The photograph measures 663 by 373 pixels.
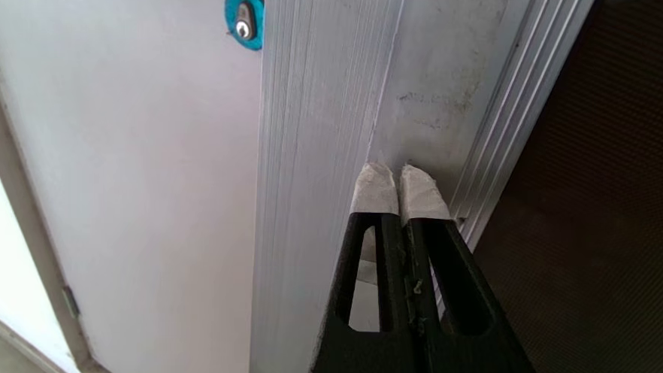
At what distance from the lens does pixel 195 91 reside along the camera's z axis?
1.551ft

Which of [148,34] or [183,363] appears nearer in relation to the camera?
[148,34]

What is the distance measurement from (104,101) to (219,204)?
173 mm

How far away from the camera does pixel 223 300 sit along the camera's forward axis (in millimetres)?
673

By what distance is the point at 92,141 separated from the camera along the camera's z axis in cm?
62.1

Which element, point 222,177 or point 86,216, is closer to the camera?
point 222,177

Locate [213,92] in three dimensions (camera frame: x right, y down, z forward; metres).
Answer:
(-0.108, -0.088, 0.462)

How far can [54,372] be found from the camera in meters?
1.283

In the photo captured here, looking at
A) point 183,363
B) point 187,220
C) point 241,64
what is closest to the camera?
point 241,64

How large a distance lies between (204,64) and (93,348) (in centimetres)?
96.1

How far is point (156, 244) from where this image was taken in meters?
0.682

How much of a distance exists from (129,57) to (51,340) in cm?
94.6

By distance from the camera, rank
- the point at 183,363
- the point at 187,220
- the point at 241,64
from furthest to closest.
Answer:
the point at 183,363
the point at 187,220
the point at 241,64

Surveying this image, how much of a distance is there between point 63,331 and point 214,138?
33.52 inches

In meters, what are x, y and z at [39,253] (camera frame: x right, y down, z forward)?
(-0.537, 0.125, 0.922)

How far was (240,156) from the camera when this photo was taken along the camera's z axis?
1.606 ft

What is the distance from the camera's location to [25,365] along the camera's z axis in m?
1.362

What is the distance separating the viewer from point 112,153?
0.612 metres

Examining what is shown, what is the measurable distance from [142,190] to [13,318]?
0.881 metres

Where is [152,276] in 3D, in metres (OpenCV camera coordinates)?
(-0.269, 0.136, 0.749)

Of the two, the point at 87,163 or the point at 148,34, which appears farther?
the point at 87,163

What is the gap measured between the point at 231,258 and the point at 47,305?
646mm

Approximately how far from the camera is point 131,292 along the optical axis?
2.724ft
